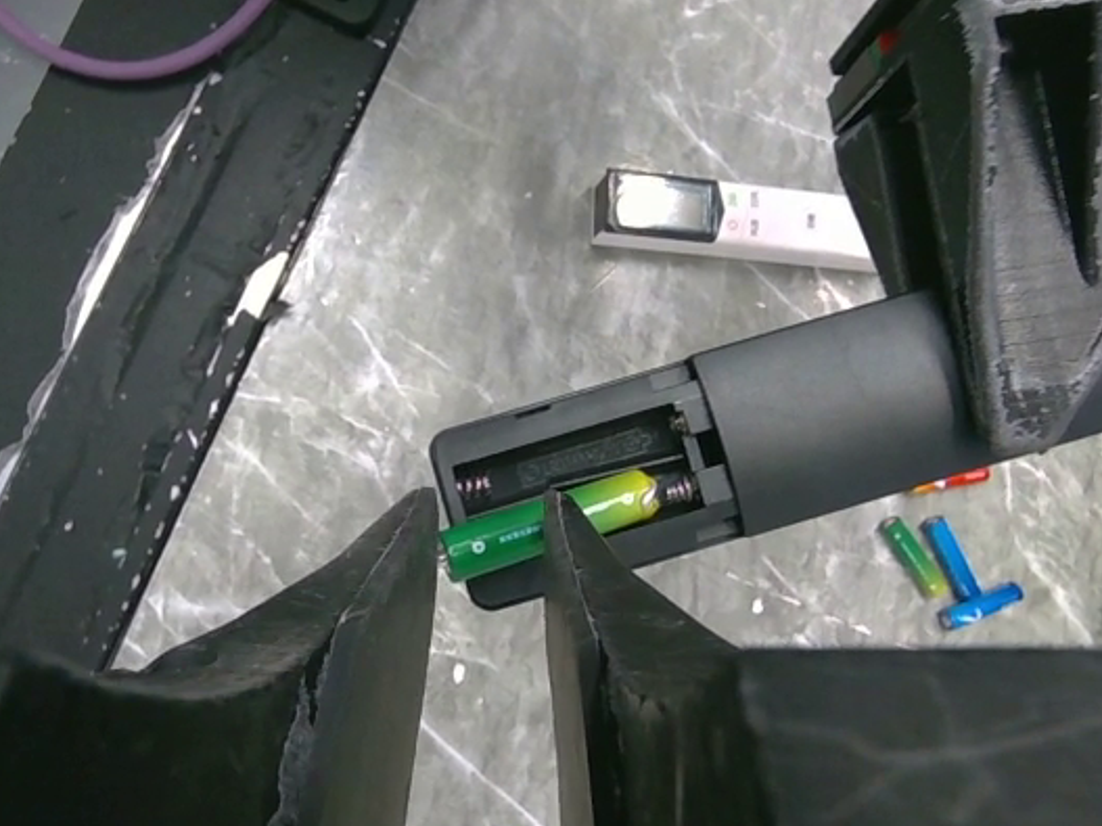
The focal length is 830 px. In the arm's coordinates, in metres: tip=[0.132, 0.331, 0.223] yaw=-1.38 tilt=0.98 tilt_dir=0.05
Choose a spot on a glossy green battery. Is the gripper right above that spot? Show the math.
Glossy green battery: pixel (496, 538)
Spot straight below the gripper: (479, 515)
Error right in the picture ≈ 0.002 m
Error up in the picture ≈ -0.004 m
Picture right, in the arm's axes = (cos(yaw), sin(yaw)) = (cos(-1.38), sin(-1.38)) = (0.190, -0.982)
Picture up, in the arm's axes = (-sin(yaw), cos(yaw)) = (0.982, 0.190)
Move = error right × picture right + error up × picture up = 0.002 × (0.190, -0.982) + (-0.004) × (0.982, 0.190) = (-0.004, -0.003) m
New position = tip + move = (0.132, 0.331) + (-0.004, -0.003) = (0.128, 0.328) m
Distance to move = √((-0.004)² + (-0.003)²) = 0.005 m
Lined up (within 0.02 m)? 0.005 < 0.02, so yes
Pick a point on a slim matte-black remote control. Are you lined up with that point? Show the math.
Slim matte-black remote control: pixel (814, 402)
Spot straight below the gripper: (479, 515)
Error right in the picture ≈ 0.063 m
Error up in the picture ≈ 0.022 m
Picture right, in the arm's axes = (cos(yaw), sin(yaw)) = (cos(-1.38), sin(-1.38)) = (0.190, -0.982)
Picture up, in the arm's axes = (-sin(yaw), cos(yaw)) = (0.982, 0.190)
Move = error right × picture right + error up × picture up = 0.063 × (0.190, -0.982) + 0.022 × (0.982, 0.190) = (0.034, -0.058) m
New position = tip + move = (0.132, 0.331) + (0.034, -0.058) = (0.166, 0.273) m
Distance to move = √(0.034² + (-0.058)²) = 0.067 m
Lined up (within 0.02 m)? 0.067 ≥ 0.02, so no
